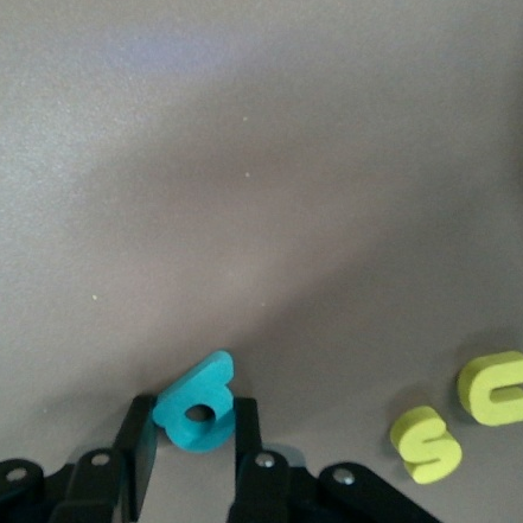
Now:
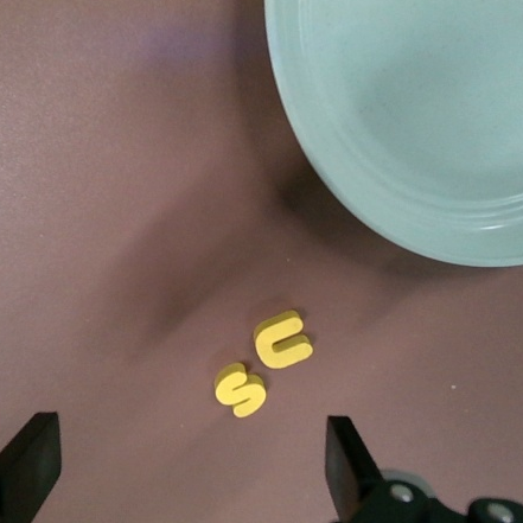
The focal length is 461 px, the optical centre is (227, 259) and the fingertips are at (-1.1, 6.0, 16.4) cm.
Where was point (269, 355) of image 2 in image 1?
[483, 404]
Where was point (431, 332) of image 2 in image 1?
out of view
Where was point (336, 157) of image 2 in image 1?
out of view
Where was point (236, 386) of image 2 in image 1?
[428, 437]
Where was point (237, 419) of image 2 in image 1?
[415, 484]
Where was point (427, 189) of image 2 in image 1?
out of view
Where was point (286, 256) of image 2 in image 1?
out of view
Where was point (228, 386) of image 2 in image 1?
[418, 435]
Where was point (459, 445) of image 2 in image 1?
out of view
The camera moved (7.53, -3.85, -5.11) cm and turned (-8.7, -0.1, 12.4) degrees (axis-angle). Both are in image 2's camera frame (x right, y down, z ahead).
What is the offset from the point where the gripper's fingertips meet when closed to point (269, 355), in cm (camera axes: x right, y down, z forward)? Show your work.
In image 1: (483, 404)
Lens distortion: small
Corrected for the turn = (483, 404) rotated by (8.7, 0.1, -12.4) degrees = (494, 275)
Disparity in x = 494 − 269 = 225 px
Pixels from centre = 494 − 227 = 267 px
Depth = (focal length × move right − pixels from centre × move ahead) / disparity = (461 × 7.53 − 267 × (-5.11)) / 225 = (3471.33 − (-1364.37)) / 225 = 4835.7 / 225 = 21.5 cm
Right of the camera = (x − centre x) × depth / focal length = (269 − 227) × 21.5 / 461 = 2.0 cm
Down from the camera = (y − centre y) × depth / focal length = (355 − 259) × 21.5 / 461 = 4.5 cm
From the fingertips = (right, down, depth) − fingertips = (2.0, 4.5, 21.5) − (-1.1, 6.0, 16.4) = (3.1, -1.5, 5.1) cm
Would the fingertips close on that exact spot? no
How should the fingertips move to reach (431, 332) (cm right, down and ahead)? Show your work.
In image 1: out of view, so can't triangulate
Depth ≈ 22.5 cm
Right of the camera = (x − centre x) × depth / focal length = (431 − 227) × 22.5 / 461 = 10.0 cm
Down from the camera = (y − centre y) × depth / focal length = (332 − 259) × 22.5 / 461 = 3.6 cm
From the fingertips = (right, down, depth) − fingertips = (10.0, 3.6, 22.5) − (-1.1, 6.0, 16.4) = (11.1, -2.4, 6.1) cm
Would the fingertips close on that exact spot? no
